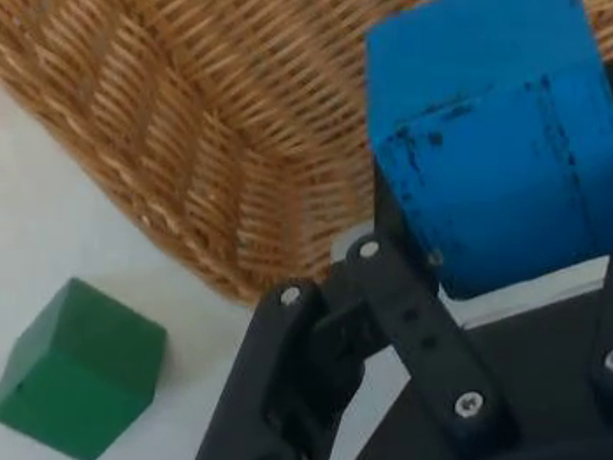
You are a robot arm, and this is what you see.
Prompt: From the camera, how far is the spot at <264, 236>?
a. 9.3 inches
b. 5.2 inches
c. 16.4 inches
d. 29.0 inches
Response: c.

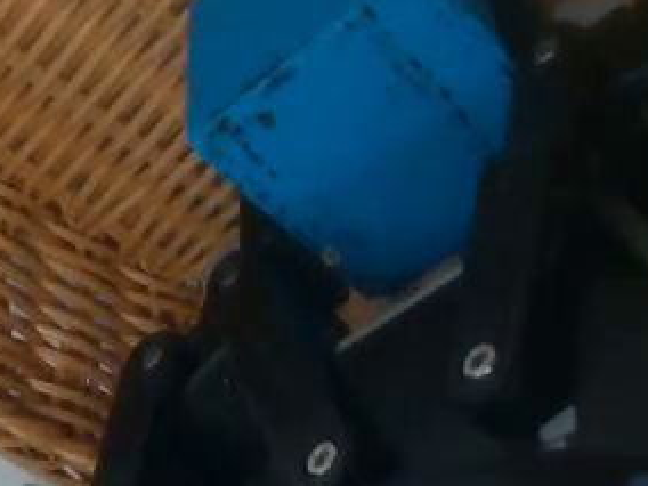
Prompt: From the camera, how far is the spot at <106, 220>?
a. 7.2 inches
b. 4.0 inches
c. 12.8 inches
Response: c.

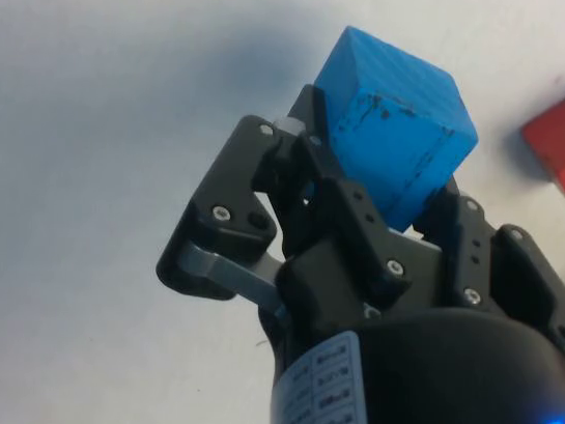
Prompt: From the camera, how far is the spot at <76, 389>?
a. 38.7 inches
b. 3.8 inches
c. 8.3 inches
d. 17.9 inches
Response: d.

